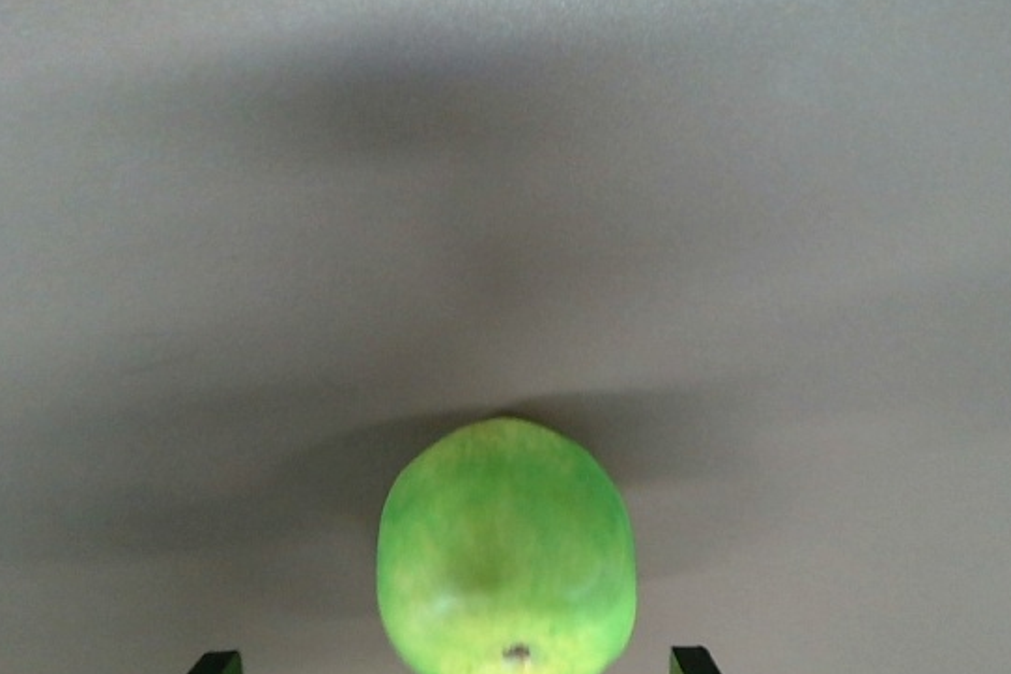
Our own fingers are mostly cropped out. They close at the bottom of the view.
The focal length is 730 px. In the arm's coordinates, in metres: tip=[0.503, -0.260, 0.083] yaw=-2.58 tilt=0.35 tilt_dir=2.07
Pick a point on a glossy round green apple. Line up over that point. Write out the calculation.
Glossy round green apple: at (505, 566)
Where the gripper would land: (464, 576)
Gap right in the image ≈ 0.011 m
Gap up in the image ≈ 0.003 m
Image right, in the arm's axes = (cos(yaw), sin(yaw)) = (cos(-2.58), sin(-2.58)) = (-0.846, -0.533)
Image up, in the arm's axes = (-sin(yaw), cos(yaw)) = (0.533, -0.846)
Move = gap right * image right + gap up * image up = 0.011 * (-0.846, -0.533) + 0.003 * (0.533, -0.846) = (-0.008, -0.008) m
Target = tip + move = (0.503, -0.260) + (-0.008, -0.008) = (0.495, -0.268) m
Length of the move = sqrt((-0.008)^2 + (-0.008)^2) = 0.011 m
Lined up before moving (within 0.02 m)? 0.011 < 0.02, so yes
